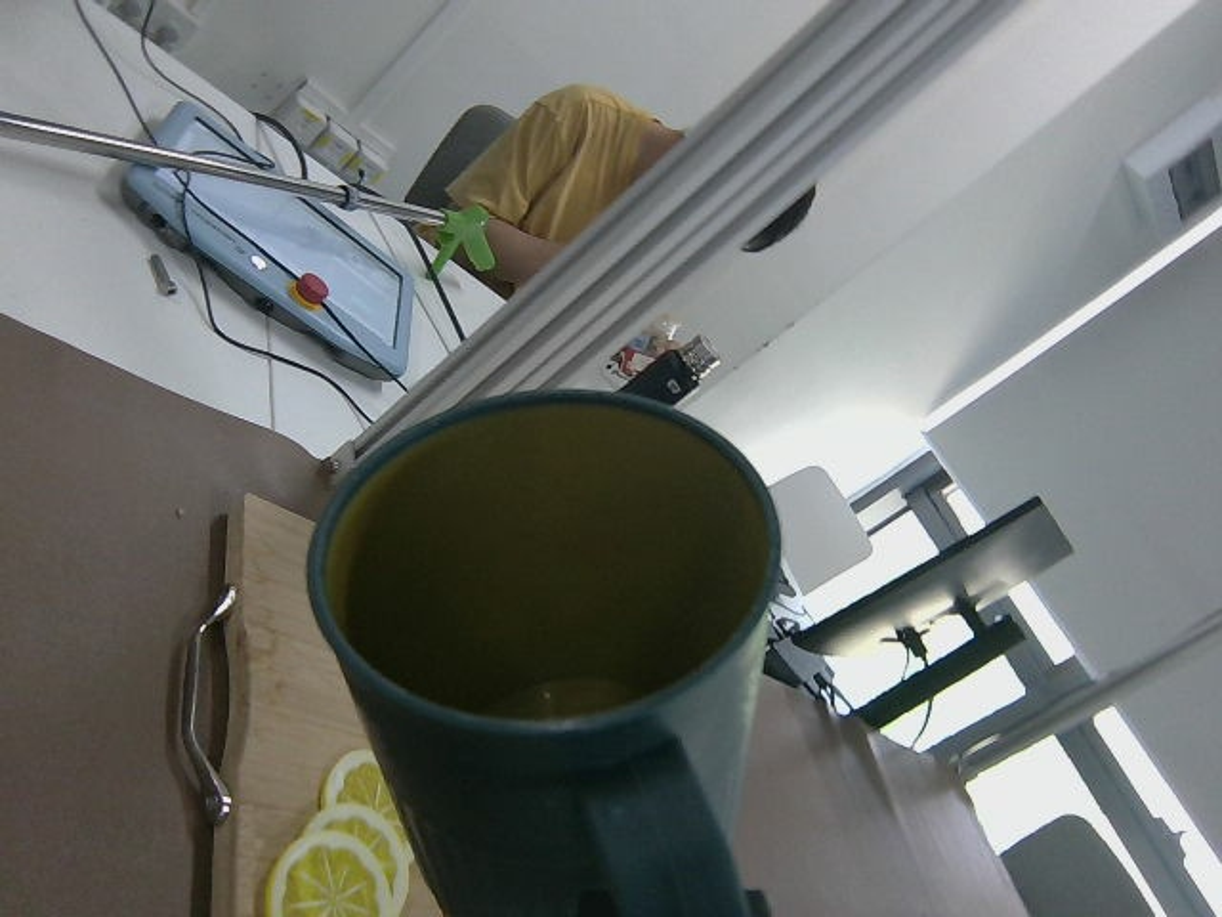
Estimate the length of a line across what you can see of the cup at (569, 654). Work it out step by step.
Real size ≈ 6.0 cm
Edge pixels: (337, 654), (762, 654)
Size in the image = 762 − 337 = 425 px
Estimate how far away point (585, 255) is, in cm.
51.5
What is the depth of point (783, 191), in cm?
48.1
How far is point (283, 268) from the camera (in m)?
0.816
